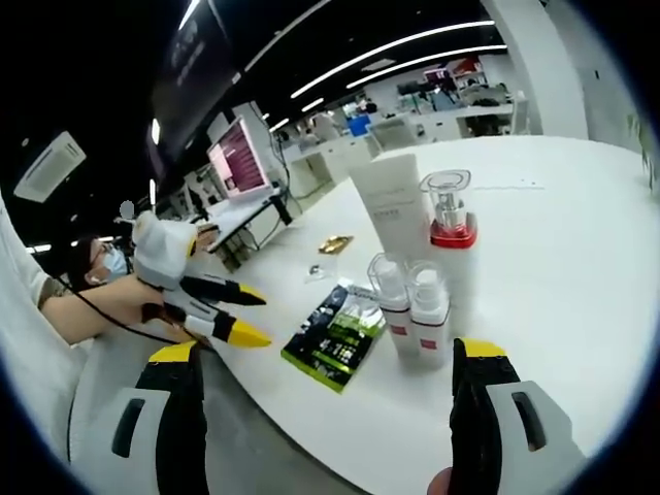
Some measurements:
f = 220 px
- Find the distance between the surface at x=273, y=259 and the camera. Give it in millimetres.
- Its depth is about 562 millimetres.
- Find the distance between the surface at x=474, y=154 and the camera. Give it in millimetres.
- Its depth is about 596 millimetres.
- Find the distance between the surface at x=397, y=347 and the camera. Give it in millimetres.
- Its depth is about 210 millimetres.
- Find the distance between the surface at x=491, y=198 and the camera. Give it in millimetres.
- Its depth is about 362 millimetres.
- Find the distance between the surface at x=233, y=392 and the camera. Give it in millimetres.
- Its depth is about 260 millimetres.
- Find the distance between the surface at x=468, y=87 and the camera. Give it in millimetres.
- Its depth is about 2391 millimetres.
